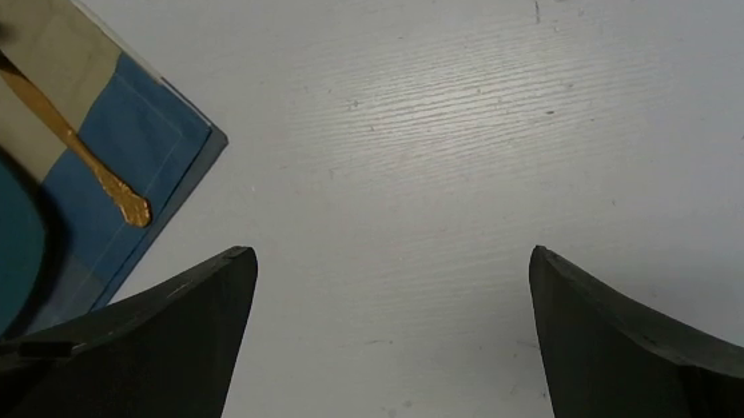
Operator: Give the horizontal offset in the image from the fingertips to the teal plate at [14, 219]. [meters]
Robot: 0.34 to the left
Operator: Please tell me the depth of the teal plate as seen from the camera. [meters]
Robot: 0.45
